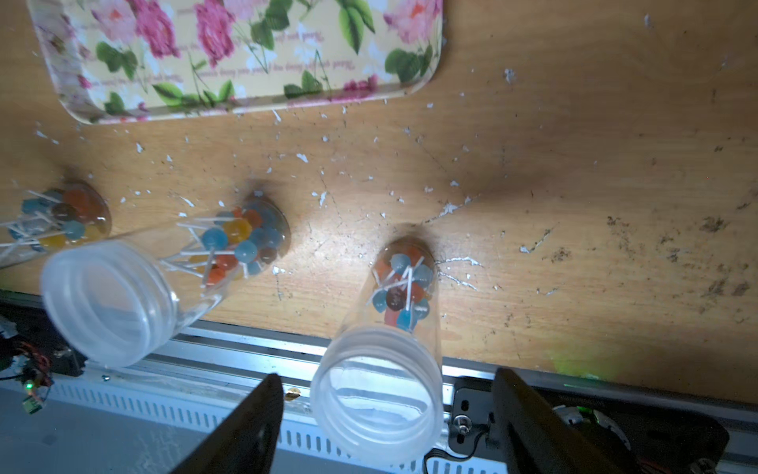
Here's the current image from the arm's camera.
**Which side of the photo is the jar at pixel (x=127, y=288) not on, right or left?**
right

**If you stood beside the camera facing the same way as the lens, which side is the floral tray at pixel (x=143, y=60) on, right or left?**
left

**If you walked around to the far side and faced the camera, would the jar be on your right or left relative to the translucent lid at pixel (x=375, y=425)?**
right

